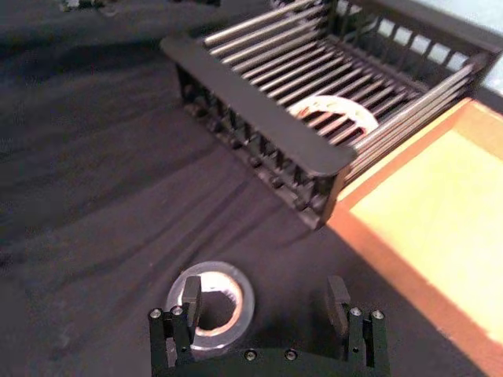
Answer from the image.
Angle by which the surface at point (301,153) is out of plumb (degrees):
89°
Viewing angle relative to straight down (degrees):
37°
